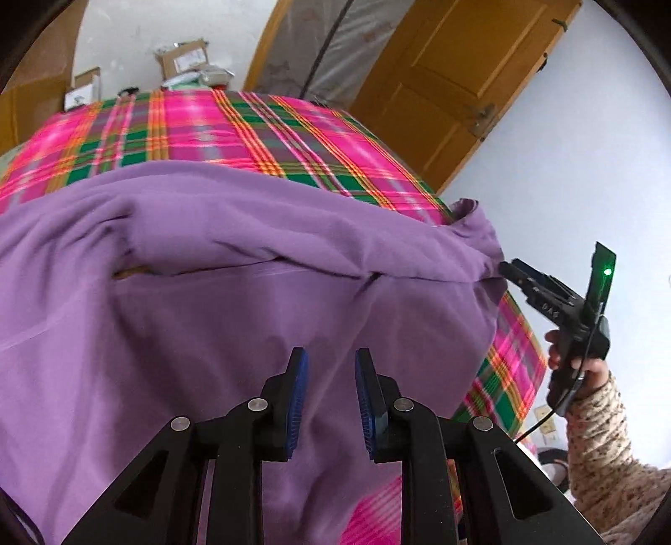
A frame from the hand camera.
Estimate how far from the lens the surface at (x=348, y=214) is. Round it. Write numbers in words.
Twenty-five centimetres.
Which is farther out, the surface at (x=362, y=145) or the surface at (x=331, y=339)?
The surface at (x=362, y=145).
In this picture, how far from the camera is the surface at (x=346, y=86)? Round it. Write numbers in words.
One hundred forty-one centimetres.
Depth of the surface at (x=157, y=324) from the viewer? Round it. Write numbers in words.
Thirteen centimetres.
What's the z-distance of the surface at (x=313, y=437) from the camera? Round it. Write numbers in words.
Thirteen centimetres.
